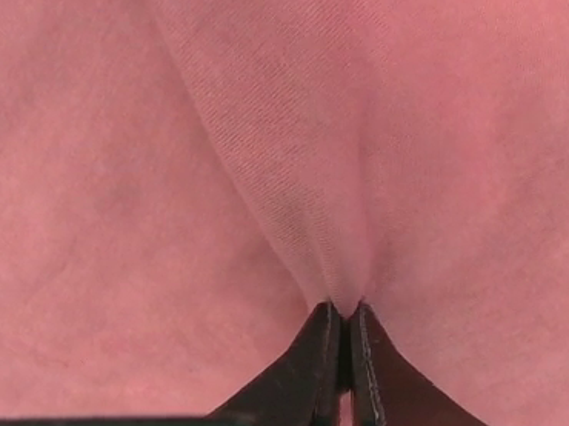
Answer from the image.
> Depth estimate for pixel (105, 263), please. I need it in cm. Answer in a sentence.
It's roughly 16.1 cm from the lens.
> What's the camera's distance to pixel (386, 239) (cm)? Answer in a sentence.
Its depth is about 15.3 cm.
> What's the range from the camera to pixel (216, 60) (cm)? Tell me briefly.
Approximately 13.4 cm.
